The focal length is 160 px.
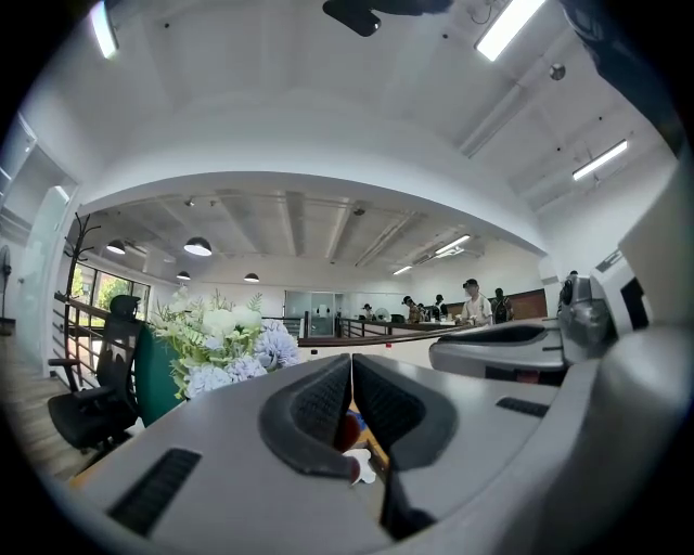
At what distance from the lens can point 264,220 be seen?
3662 mm

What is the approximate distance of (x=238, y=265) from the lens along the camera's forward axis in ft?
15.987

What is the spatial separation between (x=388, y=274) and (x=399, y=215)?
2433mm

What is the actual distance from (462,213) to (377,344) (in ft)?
5.145

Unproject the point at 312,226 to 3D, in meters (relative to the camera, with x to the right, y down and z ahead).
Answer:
(-0.911, -1.316, 4.086)

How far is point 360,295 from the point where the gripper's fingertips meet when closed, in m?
5.119

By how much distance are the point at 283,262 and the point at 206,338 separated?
216.15 inches

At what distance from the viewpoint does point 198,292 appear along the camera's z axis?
14.530 ft

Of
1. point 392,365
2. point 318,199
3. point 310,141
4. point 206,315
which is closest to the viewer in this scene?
point 392,365

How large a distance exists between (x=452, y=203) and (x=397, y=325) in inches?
70.16

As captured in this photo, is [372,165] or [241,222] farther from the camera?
[241,222]

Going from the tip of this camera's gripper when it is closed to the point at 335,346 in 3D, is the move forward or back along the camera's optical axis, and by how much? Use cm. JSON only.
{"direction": "forward", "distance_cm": 70.8}

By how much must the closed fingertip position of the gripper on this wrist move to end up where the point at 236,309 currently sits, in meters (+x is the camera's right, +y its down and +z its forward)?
(-0.148, -0.012, 0.071)

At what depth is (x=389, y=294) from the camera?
5389 mm

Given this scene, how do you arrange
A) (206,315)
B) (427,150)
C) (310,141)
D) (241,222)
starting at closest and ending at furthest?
1. (206,315)
2. (310,141)
3. (427,150)
4. (241,222)

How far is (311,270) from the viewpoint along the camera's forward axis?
5357mm

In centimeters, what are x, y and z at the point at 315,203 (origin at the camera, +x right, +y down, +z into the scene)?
(-67.8, -151.3, 316.2)

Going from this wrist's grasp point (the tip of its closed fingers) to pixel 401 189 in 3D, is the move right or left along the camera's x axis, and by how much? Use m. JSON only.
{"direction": "right", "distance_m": 0.451}

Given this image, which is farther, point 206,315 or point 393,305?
point 393,305

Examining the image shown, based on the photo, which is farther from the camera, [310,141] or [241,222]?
[241,222]

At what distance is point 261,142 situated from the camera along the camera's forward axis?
1.078 meters

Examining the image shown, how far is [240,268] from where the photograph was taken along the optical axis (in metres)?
4.872

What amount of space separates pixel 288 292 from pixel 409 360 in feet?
15.682

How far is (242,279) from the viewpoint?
4.828 m

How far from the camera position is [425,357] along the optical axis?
909 mm

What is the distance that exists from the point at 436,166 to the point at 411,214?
5.566ft

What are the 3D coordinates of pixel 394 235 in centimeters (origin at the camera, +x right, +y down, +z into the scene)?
(119.4, -106.1, 408.1)
